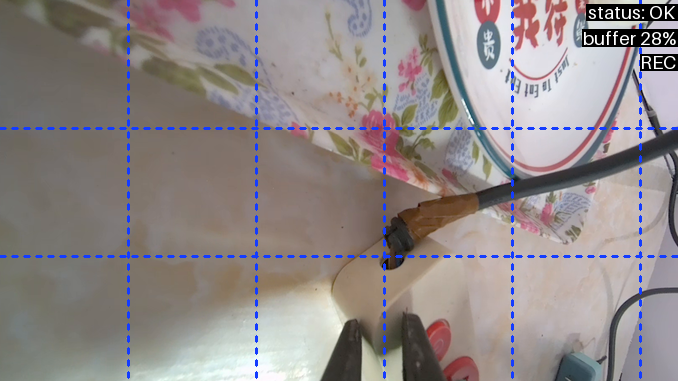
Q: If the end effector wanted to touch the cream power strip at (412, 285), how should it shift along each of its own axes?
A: right 12 millimetres, up 16 millimetres and forward 7 millimetres
